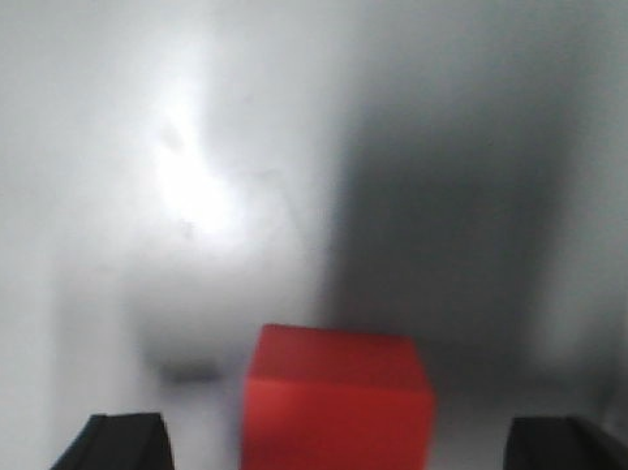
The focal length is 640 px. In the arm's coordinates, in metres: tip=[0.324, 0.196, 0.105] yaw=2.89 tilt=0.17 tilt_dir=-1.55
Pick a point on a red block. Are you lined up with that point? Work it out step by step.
Red block: at (340, 402)
Spot straight below the gripper: (328, 446)
Offset right in the image ≈ 0.002 m
Offset up in the image ≈ 0.009 m
Image right, in the arm's axes = (cos(yaw), sin(yaw)) = (cos(2.89), sin(2.89)) = (-0.969, 0.249)
Image up, in the arm's axes = (-sin(yaw), cos(yaw)) = (-0.249, -0.969)
Move = offset right × image right + offset up × image up = 0.002 × (-0.969, 0.249) + 0.009 × (-0.249, -0.969) = (-0.004, -0.008) m
Target = tip + move = (0.324, 0.196) + (-0.004, -0.008) = (0.320, 0.188) m
Length of the move = √((-0.004)² + (-0.008)²) = 0.009 m
Lined up (within 0.02 m)? 0.009 < 0.02, so yes
